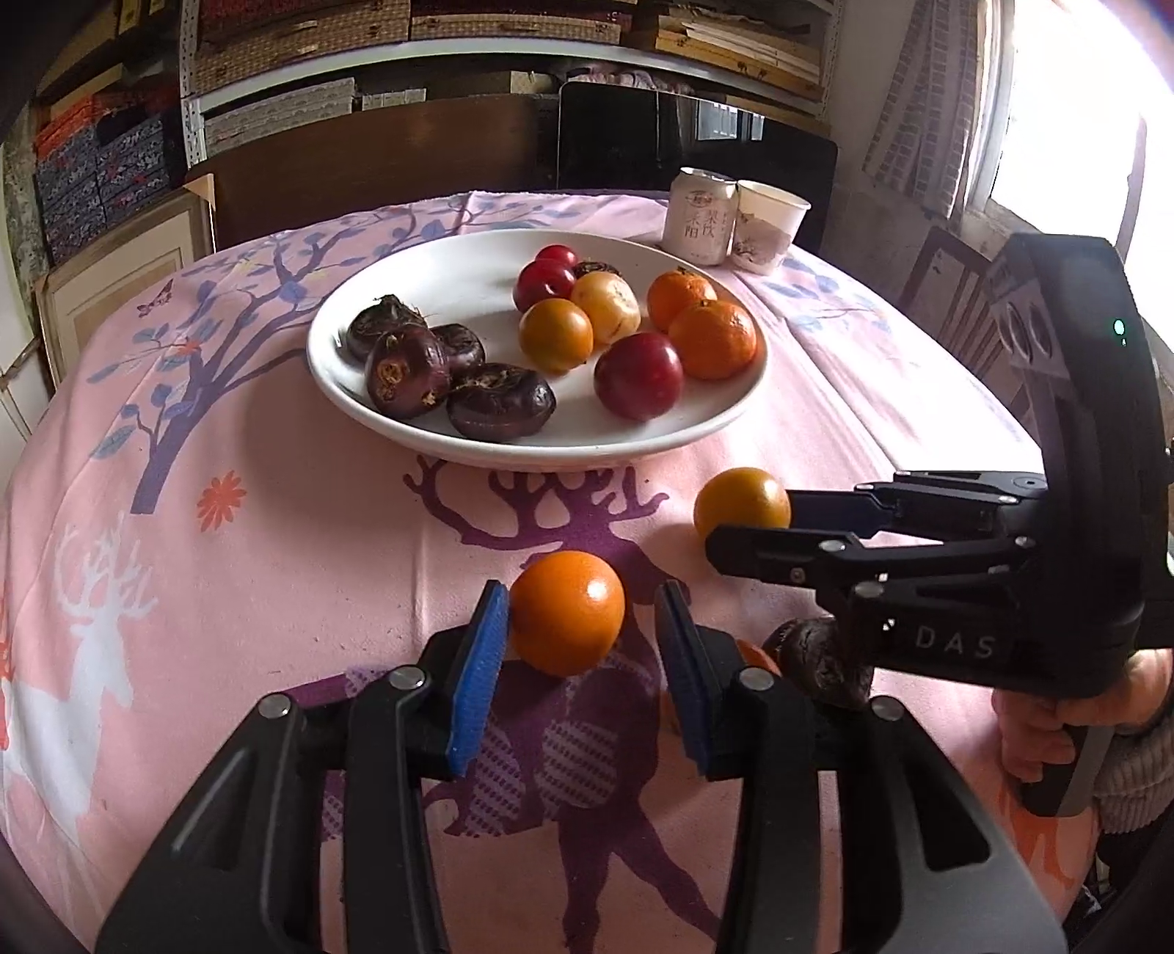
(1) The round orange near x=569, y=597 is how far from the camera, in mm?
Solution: approximately 122 millimetres
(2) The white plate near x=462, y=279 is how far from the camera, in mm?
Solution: approximately 292 millimetres
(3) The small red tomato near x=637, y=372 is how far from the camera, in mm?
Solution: approximately 184 millimetres
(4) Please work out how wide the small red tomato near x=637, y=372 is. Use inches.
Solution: approximately 1.5 inches
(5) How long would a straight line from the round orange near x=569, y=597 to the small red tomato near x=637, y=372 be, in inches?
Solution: approximately 4.1 inches
